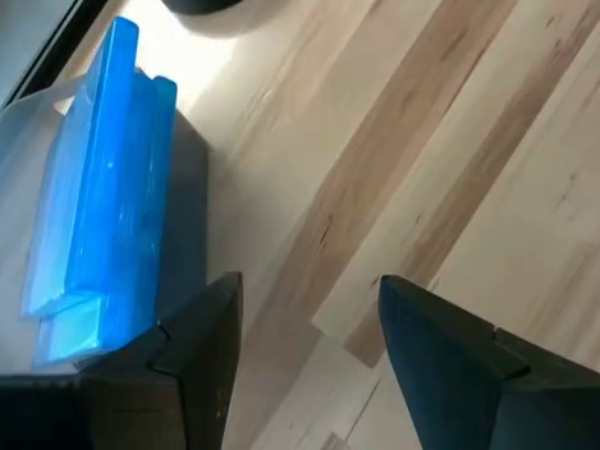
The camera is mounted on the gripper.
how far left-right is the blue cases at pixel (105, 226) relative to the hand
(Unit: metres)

left: 0.089

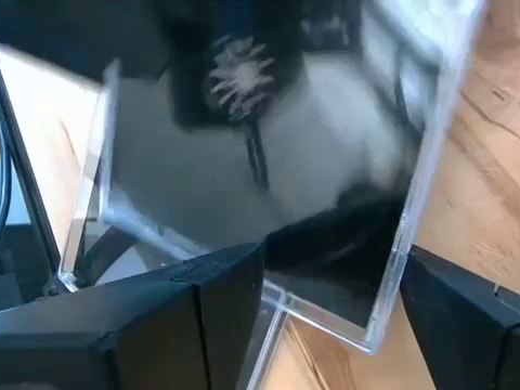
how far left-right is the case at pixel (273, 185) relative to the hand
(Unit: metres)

left: 0.021

